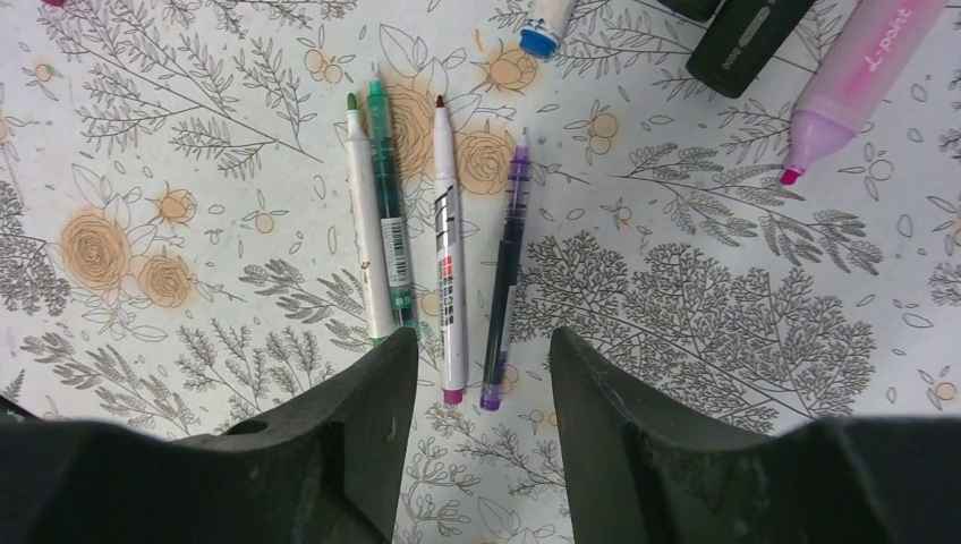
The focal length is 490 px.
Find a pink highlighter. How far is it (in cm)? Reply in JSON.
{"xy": [889, 25], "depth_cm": 16.7}
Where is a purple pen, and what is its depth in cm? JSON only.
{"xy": [518, 180], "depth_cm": 20.6}
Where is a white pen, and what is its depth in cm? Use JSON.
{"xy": [451, 291], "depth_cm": 21.3}
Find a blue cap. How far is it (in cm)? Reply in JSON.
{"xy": [538, 44], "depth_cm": 18.9}
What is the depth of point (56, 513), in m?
0.031
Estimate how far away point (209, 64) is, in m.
0.222
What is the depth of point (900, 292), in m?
0.193
